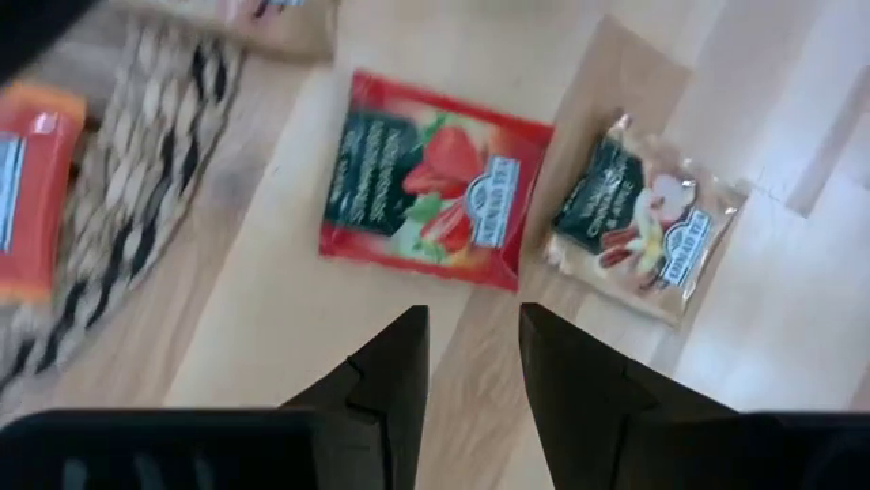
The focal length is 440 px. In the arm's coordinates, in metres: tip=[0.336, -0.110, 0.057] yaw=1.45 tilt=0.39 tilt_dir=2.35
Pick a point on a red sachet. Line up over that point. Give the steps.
Red sachet: pixel (435, 184)
Where the gripper would land: (427, 293)
Offset right in the image ≈ 0.001 m
Offset up in the image ≈ 0.040 m
Image right, in the arm's axes = (cos(yaw), sin(yaw)) = (cos(1.45), sin(1.45)) = (0.121, 0.993)
Image up, in the arm's axes = (-sin(yaw), cos(yaw)) = (-0.993, 0.121)
Move = offset right × image right + offset up × image up = 0.001 × (0.121, 0.993) + 0.040 × (-0.993, 0.121) = (-0.040, 0.006) m
Goal = tip + move = (0.336, -0.110) + (-0.040, 0.006) = (0.296, -0.104) m
Length of the move = √((-0.040)² + 0.006²) = 0.040 m
Lined up to begin with (within 0.02 m)? 0.040 ≥ 0.02, so no
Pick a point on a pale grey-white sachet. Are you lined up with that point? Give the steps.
Pale grey-white sachet: pixel (646, 217)
Where the gripper would land: (427, 293)
Offset right in the image ≈ 0.092 m
Offset up in the image ≈ 0.029 m
Image right, in the arm's axes = (cos(yaw), sin(yaw)) = (cos(1.45), sin(1.45)) = (0.121, 0.993)
Image up, in the arm's axes = (-sin(yaw), cos(yaw)) = (-0.993, 0.121)
Move = offset right × image right + offset up × image up = 0.092 × (0.121, 0.993) + 0.029 × (-0.993, 0.121) = (-0.018, 0.095) m
Goal = tip + move = (0.336, -0.110) + (-0.018, 0.095) = (0.318, -0.015) m
Length of the move = √((-0.018)² + 0.095²) = 0.097 m
Lined up (within 0.02 m)? 0.097 ≥ 0.02, so no
